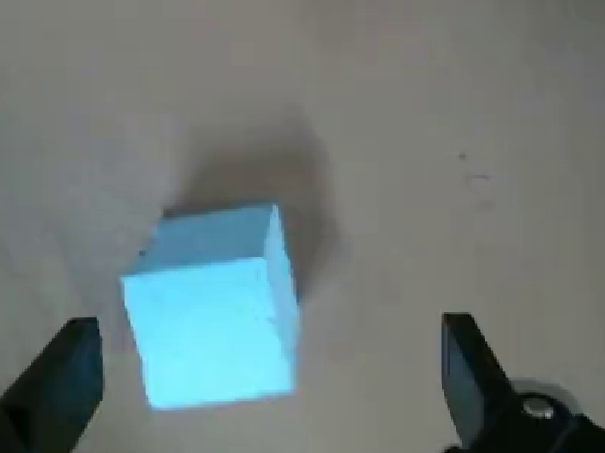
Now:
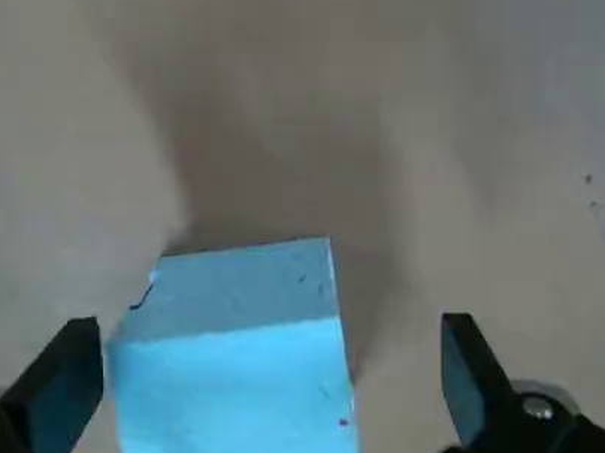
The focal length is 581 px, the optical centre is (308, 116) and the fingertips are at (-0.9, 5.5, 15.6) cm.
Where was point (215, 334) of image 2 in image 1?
[189, 268]
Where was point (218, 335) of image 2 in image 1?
[191, 270]
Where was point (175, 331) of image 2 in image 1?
[167, 266]
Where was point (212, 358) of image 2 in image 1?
[188, 284]
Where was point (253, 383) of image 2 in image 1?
[213, 301]
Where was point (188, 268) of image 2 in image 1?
[178, 223]
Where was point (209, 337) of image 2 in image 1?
[186, 270]
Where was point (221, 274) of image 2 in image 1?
[199, 228]
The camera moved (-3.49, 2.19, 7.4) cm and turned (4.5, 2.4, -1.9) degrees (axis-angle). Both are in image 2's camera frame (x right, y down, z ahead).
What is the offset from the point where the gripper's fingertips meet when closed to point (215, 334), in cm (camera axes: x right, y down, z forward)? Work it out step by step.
Same point in image 1: (189, 268)
Lens distortion: small
Corrected for the turn = (189, 268) rotated by (-4.5, -2.4, 1.9) degrees = (154, 315)
Shift in x = 154 - 215 = -61 px
Pixels from centre = 154 - 308 = -154 px
Depth = (focal length · move right - pixels from centre · move ahead) / shift = (581 · (-3.49) - (-154) · 7.4) / (-61) = (-2027.69 - (-1139.6)) / (-61) = -888.09 / (-61) = 14.6 cm
Right of the camera = (x - centre x) · depth / focal length = (215 - 308) · 14.6 / 581 = -2.3 cm
Down from the camera = (y - centre y) · depth / focal length = (334 - 116) · 14.6 / 581 = 5.5 cm
From the fingertips = (right, down, depth) - fingertips = (-2.3, 5.5, 14.6) - (-0.9, 5.5, 15.6) = (-1.4, 0.0, -1.0) cm
Between the fingers? yes
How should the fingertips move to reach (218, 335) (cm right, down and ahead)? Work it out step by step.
Same point in image 1: (191, 270)
Lens distortion: small
Corrected for the turn = (191, 270) rotated by (-4.5, -2.4, 1.9) degrees = (156, 317)
Shift in x = 156 - 218 = -62 px
Pixels from centre = 156 - 308 = -152 px
Depth = (focal length · move right - pixels from centre · move ahead) / shift = (581 · (-3.49) - (-152) · 7.4) / (-62) = (-2027.69 - (-1124.8)) / (-62) = -902.89 / (-62) = 14.6 cm
Right of the camera = (x - centre x) · depth / focal length = (218 - 308) · 14.6 / 581 = -2.3 cm
Down from the camera = (y - centre y) · depth / focal length = (335 - 116) · 14.6 / 581 = 5.5 cm
From the fingertips = (right, down, depth) - fingertips = (-2.3, 5.5, 14.6) - (-0.9, 5.5, 15.6) = (-1.4, 0.0, -1.0) cm
Between the fingers? yes
